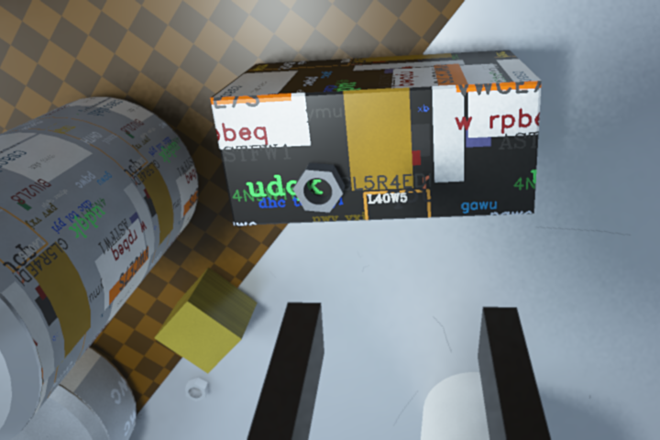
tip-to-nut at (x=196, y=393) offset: 4.0 inches to the left / 5.7 inches down / 4.7 inches forward
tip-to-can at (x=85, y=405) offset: 5.4 inches to the left / 4.9 inches down / 3.6 inches forward
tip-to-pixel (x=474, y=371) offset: 1.4 inches to the right / 5.1 inches down / 4.9 inches forward
